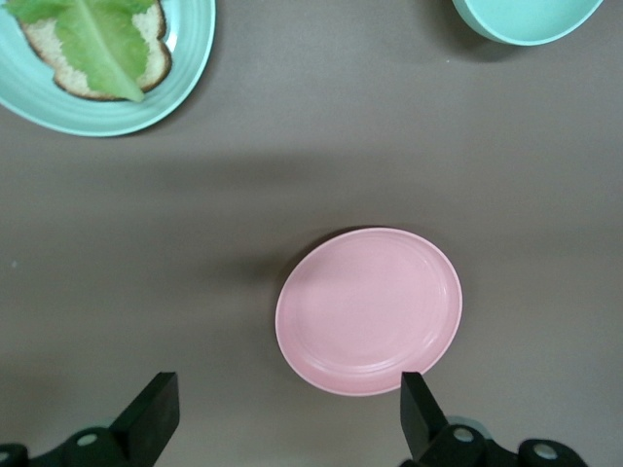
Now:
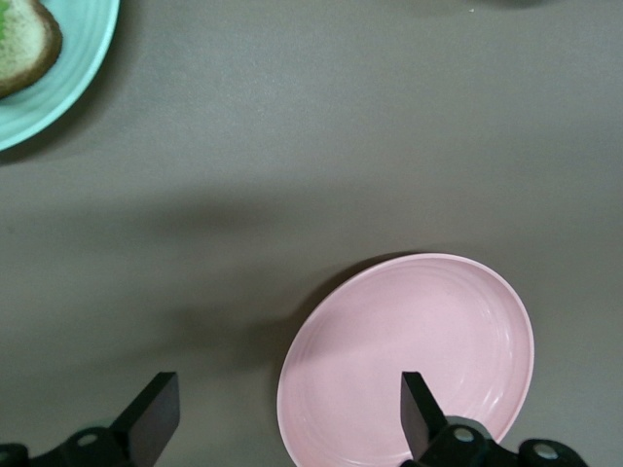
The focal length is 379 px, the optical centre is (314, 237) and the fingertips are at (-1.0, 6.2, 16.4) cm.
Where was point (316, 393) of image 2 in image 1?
[304, 309]
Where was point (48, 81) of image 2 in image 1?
[160, 89]
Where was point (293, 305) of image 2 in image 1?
[297, 247]
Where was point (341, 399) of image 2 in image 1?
[320, 317]
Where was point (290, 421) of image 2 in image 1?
[283, 323]
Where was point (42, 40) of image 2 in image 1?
[162, 65]
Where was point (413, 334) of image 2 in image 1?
[378, 283]
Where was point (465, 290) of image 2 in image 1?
[418, 259]
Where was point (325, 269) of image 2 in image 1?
[322, 228]
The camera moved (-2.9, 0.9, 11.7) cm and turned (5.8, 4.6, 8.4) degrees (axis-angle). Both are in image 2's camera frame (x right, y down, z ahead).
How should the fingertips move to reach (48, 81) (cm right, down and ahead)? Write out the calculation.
In image 1: (160, 89)
Lens distortion: small
Without the rotation = (160, 89) rotated by (-5.8, -4.6, -8.4) degrees = (111, 153)
Disparity in y = 153 - 81 = 72 px
Pixels from centre = 153 - 237 = -84 px
Depth = (focal length × move down - pixels from centre × move ahead) / disparity = (379 × 0.9 - (-84) × 11.7) / 72 = (341.1 - (-982.8)) / 72 = 1323.9 / 72 = 18.4 cm
Right of the camera ≈ -13.1 cm
Down from the camera ≈ -7.7 cm
From the fingertips = (right, down, depth) - fingertips = (-13.1, -7.7, 18.4) - (-1.0, 6.2, 16.4) = (-12.1, -13.9, 2.0) cm
Would closing now pinch that exact spot? no
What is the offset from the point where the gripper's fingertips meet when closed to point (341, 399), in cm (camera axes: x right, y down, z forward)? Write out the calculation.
In image 1: (320, 317)
Lens distortion: small
Without the rotation = (320, 317) rotated by (-5.8, -4.6, -8.4) degrees = (304, 359)
Disparity in y = 359 - 399 = -40 px
Pixels from centre = 359 - 237 = 122 px
Depth = (focal length × move down - pixels from centre × move ahead) / disparity = (379 × 0.9 - 122 × 11.7) / (-40) = (341.1 - 1427.4) / (-40) = -1086.3 / (-40) = 27.2 cm
Right of the camera = (x - centre x) × depth / focal length = (341 - 314) × 27.2 / 379 = 1.9 cm
Down from the camera = (y - centre y) × depth / focal length = (399 - 237) × 27.2 / 379 = 11.6 cm
From the fingertips = (right, down, depth) - fingertips = (1.9, 11.6, 27.2) - (-1.0, 6.2, 16.4) = (2.9, 5.4, 10.8) cm
Would closing now pinch that exact spot? no
